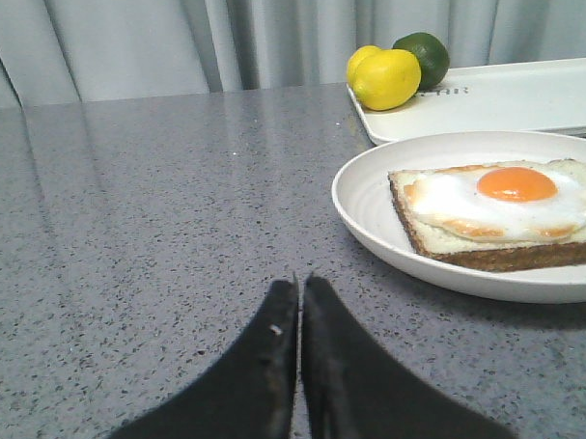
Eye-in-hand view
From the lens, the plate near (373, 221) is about 296 mm away.
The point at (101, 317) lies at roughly 245 mm from the camera.
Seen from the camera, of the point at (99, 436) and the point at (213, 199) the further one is the point at (213, 199).
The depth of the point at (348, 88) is 581 mm.
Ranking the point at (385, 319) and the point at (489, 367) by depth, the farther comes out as the point at (385, 319).
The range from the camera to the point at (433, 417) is 63 mm.
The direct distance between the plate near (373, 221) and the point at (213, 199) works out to 129 mm.
